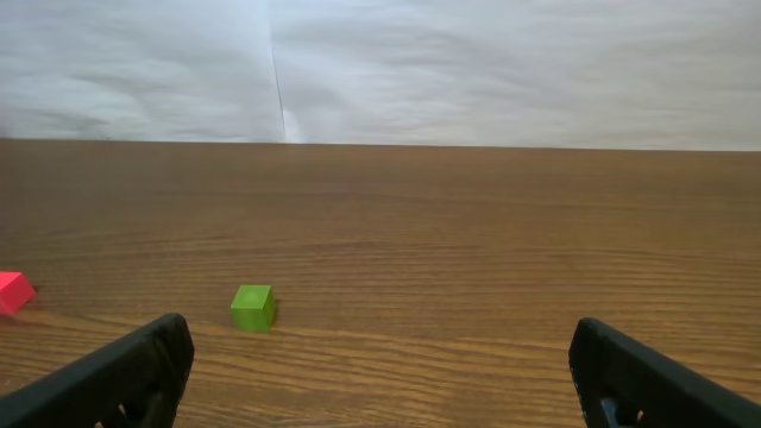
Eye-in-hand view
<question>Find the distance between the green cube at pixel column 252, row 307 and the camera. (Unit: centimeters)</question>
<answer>30.6 centimeters</answer>
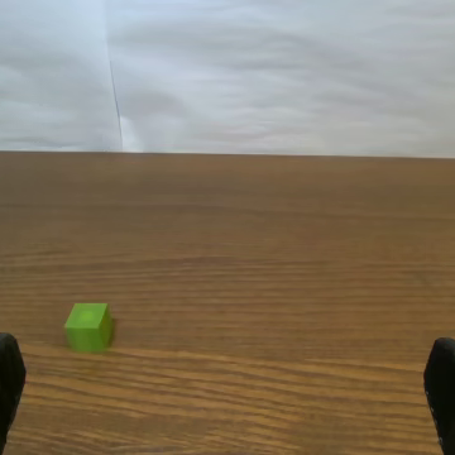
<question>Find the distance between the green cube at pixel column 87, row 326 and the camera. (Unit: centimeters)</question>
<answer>30.5 centimeters</answer>
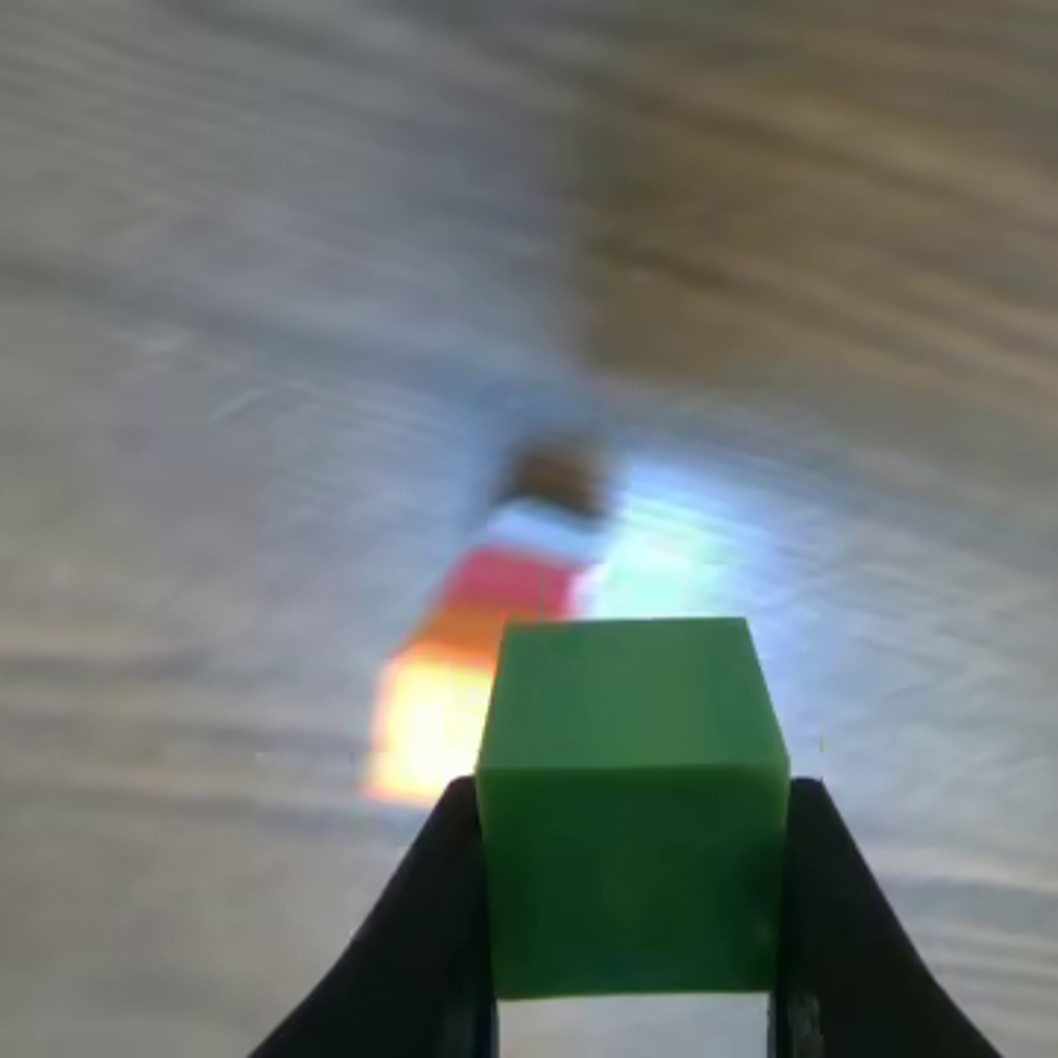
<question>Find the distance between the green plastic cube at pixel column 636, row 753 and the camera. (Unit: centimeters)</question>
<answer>8.3 centimeters</answer>
